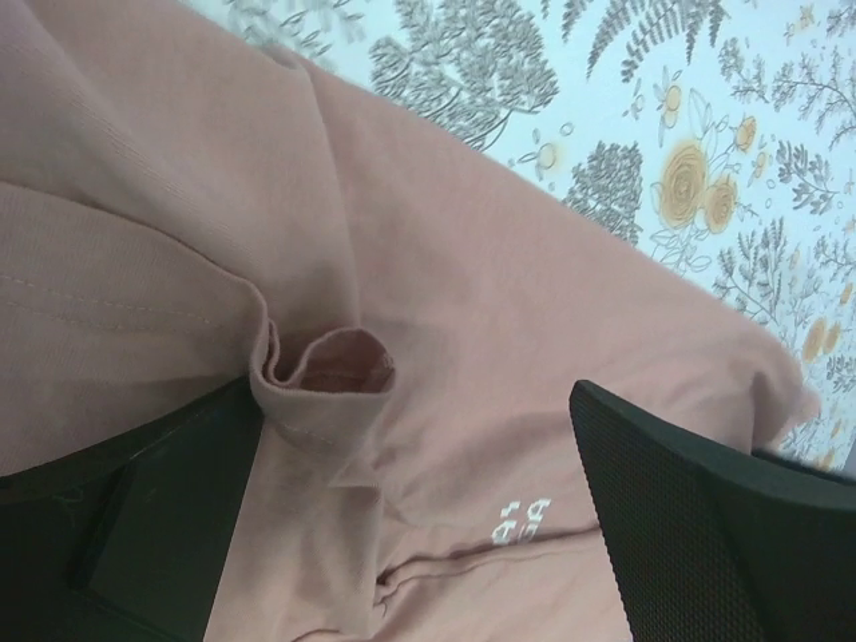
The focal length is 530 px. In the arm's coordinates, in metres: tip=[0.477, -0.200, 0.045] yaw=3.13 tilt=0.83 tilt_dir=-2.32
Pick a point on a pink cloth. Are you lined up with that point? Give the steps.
Pink cloth: pixel (221, 213)
Spot straight below the gripper: (392, 377)
Error right in the picture ≈ -0.043 m
Error up in the picture ≈ 0.051 m
Picture right, in the arm's axes = (cos(yaw), sin(yaw)) = (cos(3.13), sin(3.13)) = (-1.000, 0.012)
Picture up, in the arm's axes = (-sin(yaw), cos(yaw)) = (-0.012, -1.000)
Move = error right · picture right + error up · picture up = -0.043 · (-1.000, 0.012) + 0.051 · (-0.012, -1.000) = (0.042, -0.052) m
Target = tip + move = (0.477, -0.200) + (0.042, -0.052) = (0.519, -0.252) m
Length of the move = √(0.042² + (-0.052)²) = 0.067 m
Lined up (within 0.02 m)? 0.067 ≥ 0.02, so no
